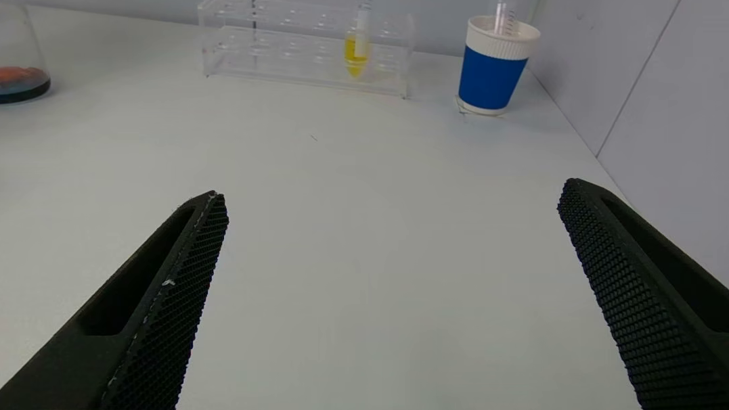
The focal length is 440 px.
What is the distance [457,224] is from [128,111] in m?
0.328

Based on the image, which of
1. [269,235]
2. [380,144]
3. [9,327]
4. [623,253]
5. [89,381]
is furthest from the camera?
[380,144]

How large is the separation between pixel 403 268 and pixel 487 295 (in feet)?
0.190

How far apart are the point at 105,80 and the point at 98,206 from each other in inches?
8.85

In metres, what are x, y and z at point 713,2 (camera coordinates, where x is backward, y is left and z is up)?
(-0.336, -0.261, 0.152)

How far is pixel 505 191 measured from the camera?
0.392m

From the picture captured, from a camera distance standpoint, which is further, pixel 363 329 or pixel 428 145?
pixel 428 145

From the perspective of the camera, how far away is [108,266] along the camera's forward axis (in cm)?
26.9

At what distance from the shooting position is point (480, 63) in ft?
1.570

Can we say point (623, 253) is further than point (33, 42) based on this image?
No

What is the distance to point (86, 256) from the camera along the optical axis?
0.898ft

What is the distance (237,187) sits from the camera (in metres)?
0.349

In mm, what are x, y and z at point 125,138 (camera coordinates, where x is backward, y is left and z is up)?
(-384, 209, 58)

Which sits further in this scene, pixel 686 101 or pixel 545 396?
pixel 686 101

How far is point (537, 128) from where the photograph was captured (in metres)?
0.503

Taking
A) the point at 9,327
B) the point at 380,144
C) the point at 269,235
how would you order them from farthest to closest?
the point at 380,144
the point at 269,235
the point at 9,327

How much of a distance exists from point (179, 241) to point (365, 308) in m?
0.181

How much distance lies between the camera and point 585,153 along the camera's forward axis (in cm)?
47.2

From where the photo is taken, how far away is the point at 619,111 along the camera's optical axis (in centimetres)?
43.5

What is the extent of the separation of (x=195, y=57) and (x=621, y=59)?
18.72 inches

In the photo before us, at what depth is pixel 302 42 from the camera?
0.618 m

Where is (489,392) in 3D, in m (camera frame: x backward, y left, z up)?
(-0.233, -0.067, -0.101)

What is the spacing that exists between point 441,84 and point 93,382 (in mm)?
558
